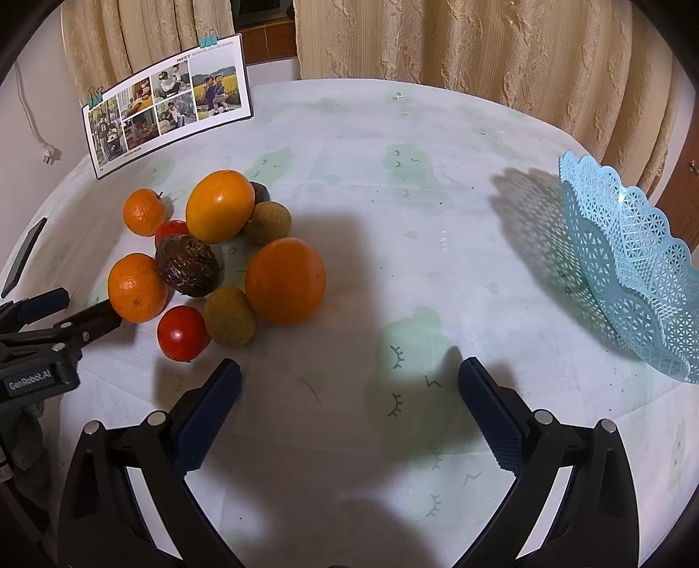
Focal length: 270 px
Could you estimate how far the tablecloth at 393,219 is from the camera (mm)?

The distance between the camera and the tablecloth at 393,219 comes out to 169 mm.

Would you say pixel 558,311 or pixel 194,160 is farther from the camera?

As for pixel 558,311 and pixel 194,160, the farther away is pixel 194,160.

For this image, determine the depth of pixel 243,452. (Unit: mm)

Pixel 243,452 appears at a camera distance of 93 mm.

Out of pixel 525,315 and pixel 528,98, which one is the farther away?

Of pixel 525,315 and pixel 528,98, the one farther from the camera is pixel 528,98.

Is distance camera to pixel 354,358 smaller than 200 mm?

yes

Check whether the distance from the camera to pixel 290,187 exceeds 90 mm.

yes

